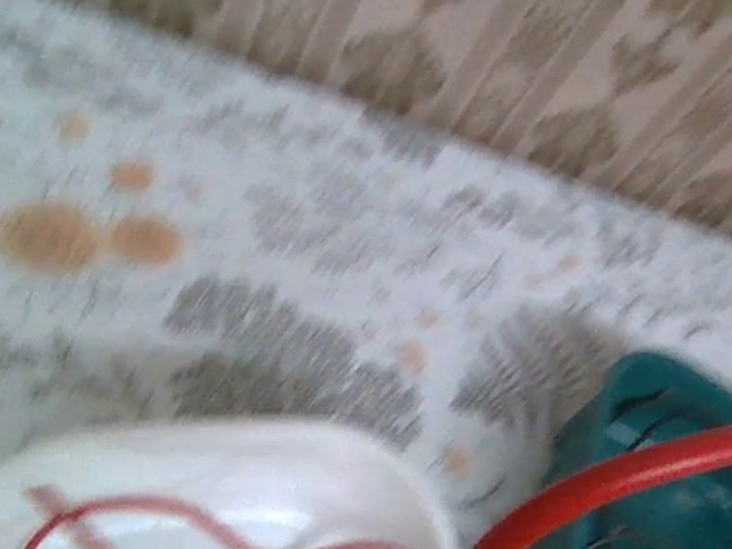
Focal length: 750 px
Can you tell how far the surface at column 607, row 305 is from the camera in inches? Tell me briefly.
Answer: 18.7 inches from the camera.
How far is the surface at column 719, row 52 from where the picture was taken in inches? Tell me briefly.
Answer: 18.3 inches from the camera.
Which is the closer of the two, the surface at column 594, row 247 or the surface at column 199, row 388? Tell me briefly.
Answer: The surface at column 199, row 388, it seems.
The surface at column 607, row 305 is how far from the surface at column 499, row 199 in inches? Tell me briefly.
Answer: Around 3.9 inches, point to point.
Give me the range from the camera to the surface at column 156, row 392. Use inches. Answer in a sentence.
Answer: The surface at column 156, row 392 sits about 12.8 inches away.
